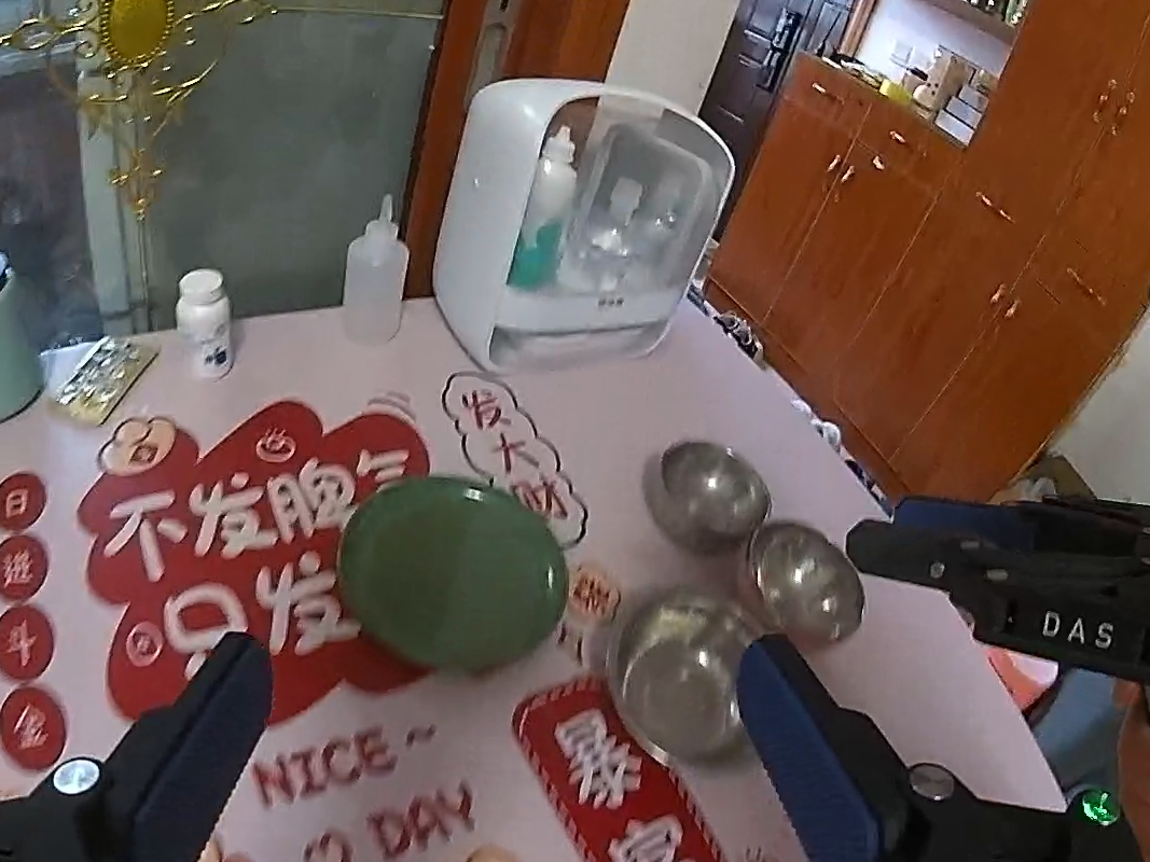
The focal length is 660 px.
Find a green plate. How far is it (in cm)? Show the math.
Pixel: (455, 573)
Endpoints: (343, 532), (563, 615)
Span in pixels = √((563 − 343)² + (615 − 532)²) = 235 px
True span ≈ 17.9 cm
Distance from the camera = focal length × true span / span in pixels = 660 × 17.9 / 235 = 50.3 cm
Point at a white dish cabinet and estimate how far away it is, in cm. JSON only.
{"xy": [579, 237], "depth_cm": 63.6}
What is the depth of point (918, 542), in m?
0.178
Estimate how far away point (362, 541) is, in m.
0.499
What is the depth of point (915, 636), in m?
0.575
